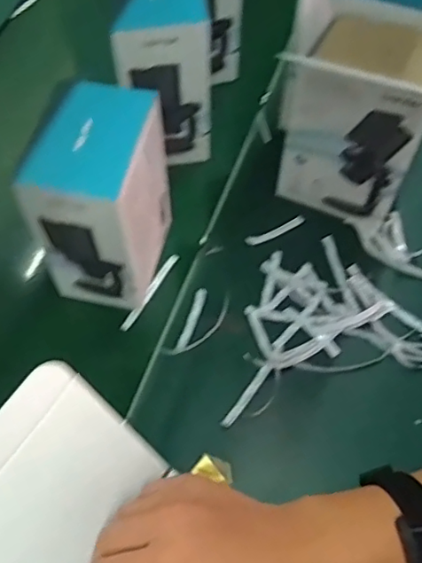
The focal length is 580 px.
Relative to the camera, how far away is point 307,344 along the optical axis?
0.718 m

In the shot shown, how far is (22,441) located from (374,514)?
21.4 cm

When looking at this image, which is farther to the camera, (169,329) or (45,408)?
(169,329)

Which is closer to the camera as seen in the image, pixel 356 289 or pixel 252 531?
pixel 252 531

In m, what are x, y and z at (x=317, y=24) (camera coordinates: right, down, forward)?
(0.119, -0.290, 0.688)

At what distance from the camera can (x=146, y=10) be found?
71.9cm

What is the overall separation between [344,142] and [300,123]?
0.189 feet

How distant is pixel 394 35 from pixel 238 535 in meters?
0.557

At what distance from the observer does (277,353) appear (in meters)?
0.713

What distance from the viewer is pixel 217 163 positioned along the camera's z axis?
101.3cm

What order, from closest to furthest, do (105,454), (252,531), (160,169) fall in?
(252,531), (105,454), (160,169)

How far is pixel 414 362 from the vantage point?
0.713m

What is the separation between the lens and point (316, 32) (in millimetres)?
682

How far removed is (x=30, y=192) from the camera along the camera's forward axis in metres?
0.584

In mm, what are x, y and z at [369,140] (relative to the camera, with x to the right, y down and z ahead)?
(182, -163, 705)

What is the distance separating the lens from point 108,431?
0.378 metres

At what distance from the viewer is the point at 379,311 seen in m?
0.750

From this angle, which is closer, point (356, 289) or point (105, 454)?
point (105, 454)

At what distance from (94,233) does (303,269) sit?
0.299m

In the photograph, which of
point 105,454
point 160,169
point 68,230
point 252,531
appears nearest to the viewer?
point 252,531

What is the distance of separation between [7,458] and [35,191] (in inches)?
12.52

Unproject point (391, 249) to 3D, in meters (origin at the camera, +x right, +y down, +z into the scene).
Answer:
(0.238, -0.040, 0.800)

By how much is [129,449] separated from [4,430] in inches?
3.73
